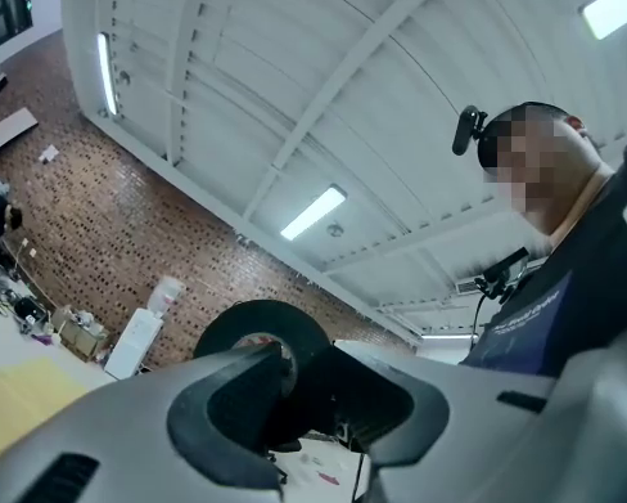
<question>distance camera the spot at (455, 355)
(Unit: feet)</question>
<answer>10.9 feet</answer>
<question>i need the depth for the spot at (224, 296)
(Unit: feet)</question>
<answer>8.3 feet</answer>
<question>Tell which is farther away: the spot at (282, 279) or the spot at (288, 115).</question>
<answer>the spot at (282, 279)</answer>
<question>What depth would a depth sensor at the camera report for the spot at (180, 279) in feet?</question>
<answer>7.4 feet</answer>
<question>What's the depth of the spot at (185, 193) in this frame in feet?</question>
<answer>8.4 feet</answer>
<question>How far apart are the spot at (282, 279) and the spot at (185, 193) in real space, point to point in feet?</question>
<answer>6.8 feet</answer>
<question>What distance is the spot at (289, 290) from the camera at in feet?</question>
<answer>10.2 feet</answer>
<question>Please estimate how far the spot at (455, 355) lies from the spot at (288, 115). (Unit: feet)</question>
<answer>16.6 feet</answer>
